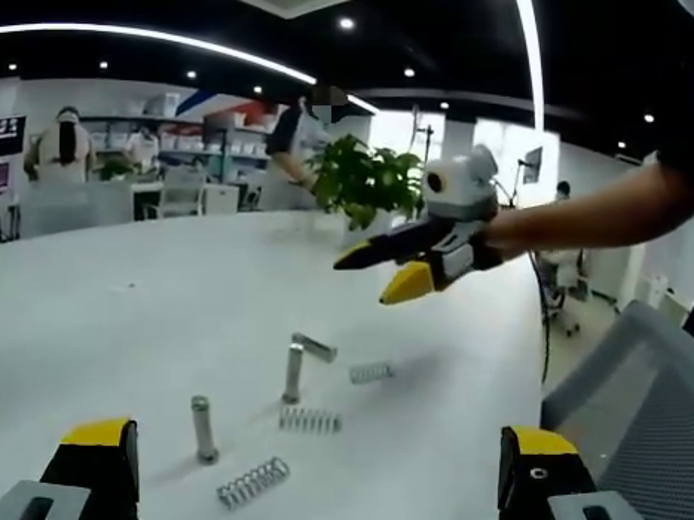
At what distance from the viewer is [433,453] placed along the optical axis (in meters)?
0.215

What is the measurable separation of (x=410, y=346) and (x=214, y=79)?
5327 millimetres

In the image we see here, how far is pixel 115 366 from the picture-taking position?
24.3cm

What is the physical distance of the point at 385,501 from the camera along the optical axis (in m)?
0.167

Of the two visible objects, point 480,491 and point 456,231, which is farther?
point 456,231

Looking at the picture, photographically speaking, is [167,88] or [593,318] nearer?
[593,318]

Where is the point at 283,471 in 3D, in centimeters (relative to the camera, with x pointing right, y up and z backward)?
(-4.3, -14.7, -18.0)

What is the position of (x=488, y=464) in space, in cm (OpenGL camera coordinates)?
(12.2, -16.7, -20.2)

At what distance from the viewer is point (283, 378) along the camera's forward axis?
0.293 m

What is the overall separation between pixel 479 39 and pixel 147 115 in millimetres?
4493

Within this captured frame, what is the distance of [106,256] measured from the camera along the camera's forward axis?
55.5 centimetres

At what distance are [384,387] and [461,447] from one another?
0.105 m

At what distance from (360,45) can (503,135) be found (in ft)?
8.565

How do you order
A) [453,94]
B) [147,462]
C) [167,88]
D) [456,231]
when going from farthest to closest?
1. [453,94]
2. [167,88]
3. [456,231]
4. [147,462]

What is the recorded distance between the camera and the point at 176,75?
3.669m

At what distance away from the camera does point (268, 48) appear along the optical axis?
3.781 m

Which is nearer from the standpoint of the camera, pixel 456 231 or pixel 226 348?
pixel 456 231

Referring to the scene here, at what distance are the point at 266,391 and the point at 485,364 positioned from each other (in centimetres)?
27.4

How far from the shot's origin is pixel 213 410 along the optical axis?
0.748 ft

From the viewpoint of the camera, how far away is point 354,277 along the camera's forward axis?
25.34 inches

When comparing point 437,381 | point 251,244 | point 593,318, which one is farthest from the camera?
point 593,318

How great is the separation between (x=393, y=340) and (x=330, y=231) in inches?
30.18

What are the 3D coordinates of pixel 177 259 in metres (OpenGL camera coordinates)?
(-0.360, 0.006, -0.601)
